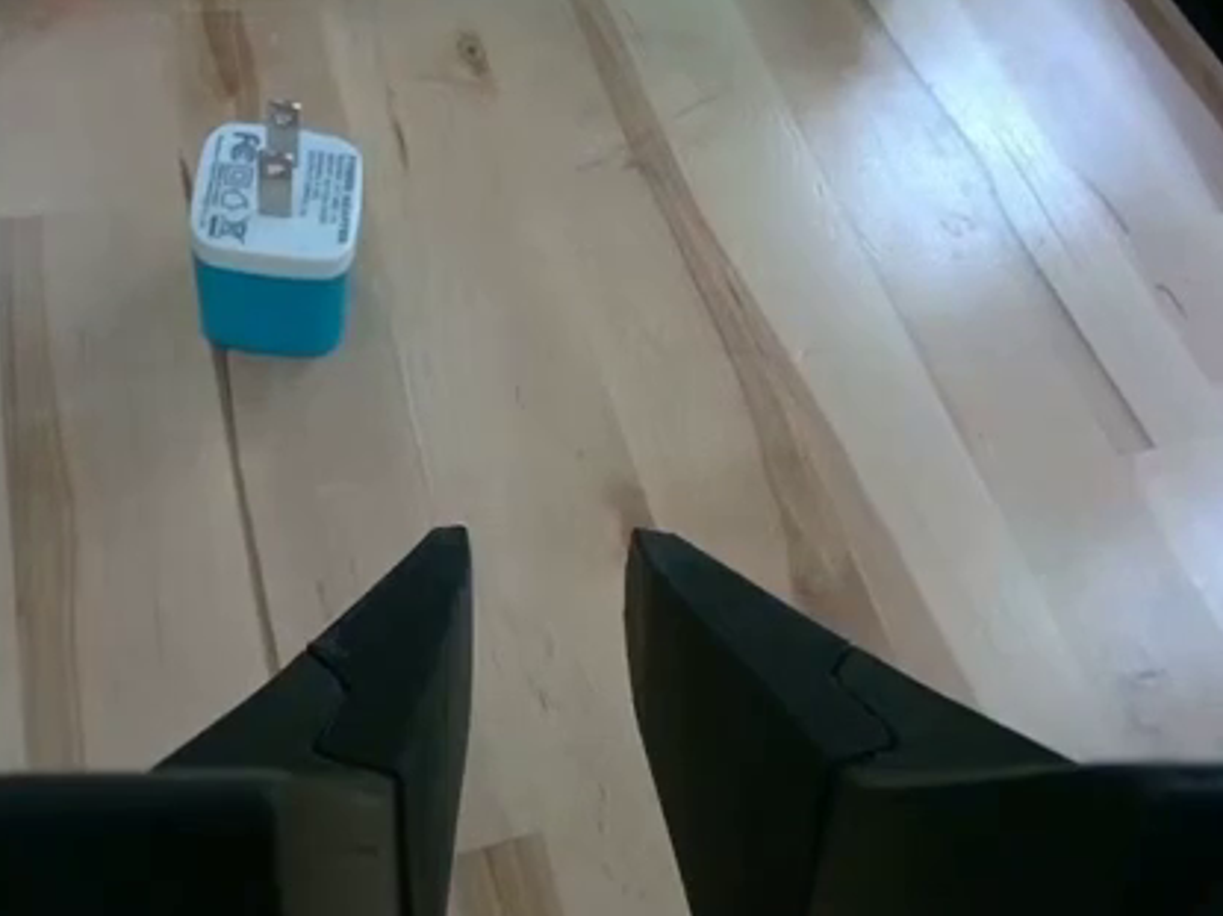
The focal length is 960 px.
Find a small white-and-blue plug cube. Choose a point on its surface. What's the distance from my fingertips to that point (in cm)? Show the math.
Where the fingertips would meet: pixel (571, 587), depth ~ 10.9 cm
Small white-and-blue plug cube: pixel (275, 240), depth ~ 18.5 cm
Ahead = object depth - fingertip depth = 18.5 - 10.9 = 7.6 cm
Right of the fingertips ~ -5.0 cm
Down from the fingertips ~ -5.4 cm
Total distance = sqrt(ahead**2 + right**2 + down**2) = sqrt(7.6**2 + (-5.0)**2 + (-5.4)**2) = 10.6 cm
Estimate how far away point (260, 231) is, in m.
0.185
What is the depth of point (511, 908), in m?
0.172
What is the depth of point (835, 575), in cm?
21.6
